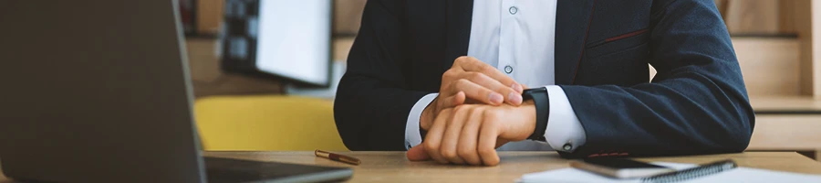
Please report the distance between the lens and the smartphone. -> 1.12 m
